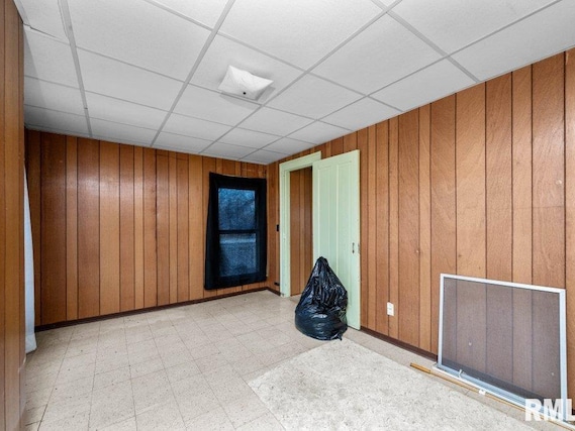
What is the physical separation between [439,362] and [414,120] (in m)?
2.32

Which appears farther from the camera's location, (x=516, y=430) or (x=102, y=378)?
(x=102, y=378)

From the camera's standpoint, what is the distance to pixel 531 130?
1.84m

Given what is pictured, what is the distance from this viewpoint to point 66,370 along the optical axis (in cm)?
244

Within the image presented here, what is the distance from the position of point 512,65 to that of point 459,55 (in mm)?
499

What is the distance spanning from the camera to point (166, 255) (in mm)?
4132

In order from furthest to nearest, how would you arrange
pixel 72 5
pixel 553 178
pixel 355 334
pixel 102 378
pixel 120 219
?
1. pixel 120 219
2. pixel 355 334
3. pixel 102 378
4. pixel 553 178
5. pixel 72 5

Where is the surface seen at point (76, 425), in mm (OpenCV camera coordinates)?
(-1410, 1409, 1791)

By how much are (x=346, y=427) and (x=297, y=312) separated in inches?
61.8

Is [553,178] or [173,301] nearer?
[553,178]

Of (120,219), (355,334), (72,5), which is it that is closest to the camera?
(72,5)

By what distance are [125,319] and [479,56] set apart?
4809 mm

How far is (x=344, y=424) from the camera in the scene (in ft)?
5.55

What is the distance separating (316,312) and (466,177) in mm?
2070

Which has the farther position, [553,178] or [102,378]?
[102,378]

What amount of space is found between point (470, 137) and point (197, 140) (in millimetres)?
3205

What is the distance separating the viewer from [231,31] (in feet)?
5.02

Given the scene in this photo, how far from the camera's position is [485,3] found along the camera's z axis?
1.29m

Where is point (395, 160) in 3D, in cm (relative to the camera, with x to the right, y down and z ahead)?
(119, -60, 275)

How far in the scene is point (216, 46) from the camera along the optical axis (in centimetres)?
167

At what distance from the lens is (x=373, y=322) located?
2995 mm

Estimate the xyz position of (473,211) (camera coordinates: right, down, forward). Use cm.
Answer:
(162, -4, 216)

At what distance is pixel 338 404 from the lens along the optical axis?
6.17ft
